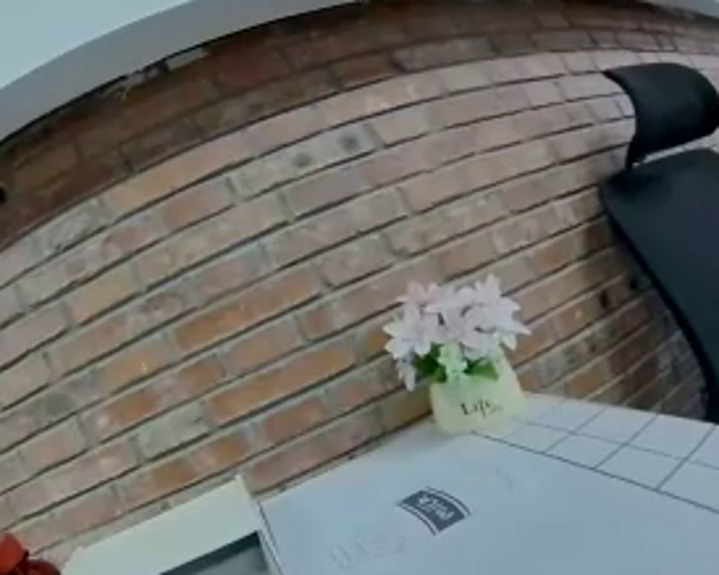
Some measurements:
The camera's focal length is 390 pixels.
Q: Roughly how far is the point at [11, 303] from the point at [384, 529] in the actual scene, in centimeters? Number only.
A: 61.2
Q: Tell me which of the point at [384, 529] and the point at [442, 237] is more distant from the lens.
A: point at [442, 237]
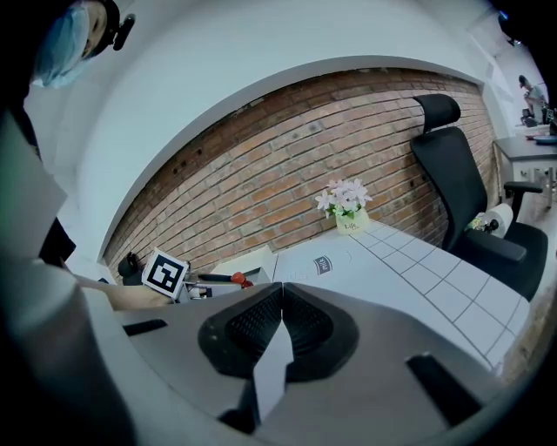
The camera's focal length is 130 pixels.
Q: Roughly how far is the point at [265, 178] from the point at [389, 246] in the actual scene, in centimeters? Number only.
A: 52.0
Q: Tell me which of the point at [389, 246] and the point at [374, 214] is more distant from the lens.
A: point at [374, 214]
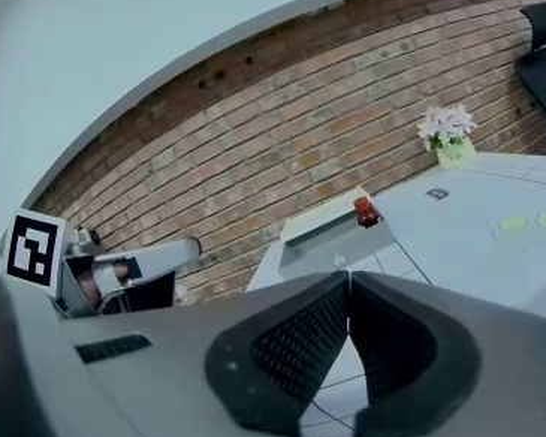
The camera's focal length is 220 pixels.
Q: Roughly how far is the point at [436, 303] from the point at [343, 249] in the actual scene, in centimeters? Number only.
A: 37.5
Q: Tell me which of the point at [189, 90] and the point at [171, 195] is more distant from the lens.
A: point at [171, 195]
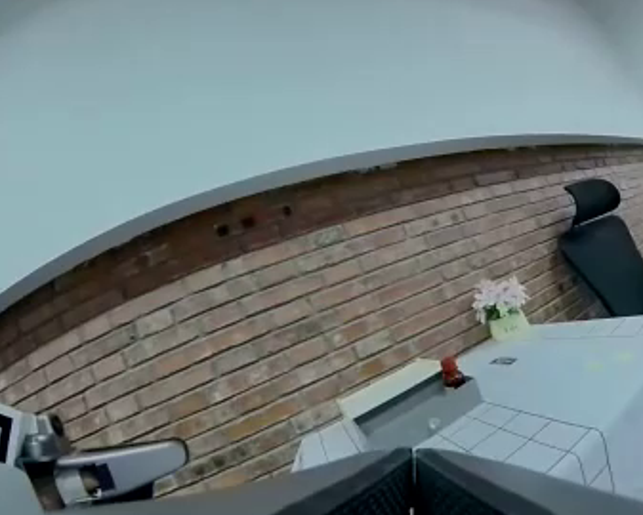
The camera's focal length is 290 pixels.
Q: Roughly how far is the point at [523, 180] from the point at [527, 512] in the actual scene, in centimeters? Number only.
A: 136.0
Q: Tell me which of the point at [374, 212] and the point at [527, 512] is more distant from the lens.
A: point at [374, 212]
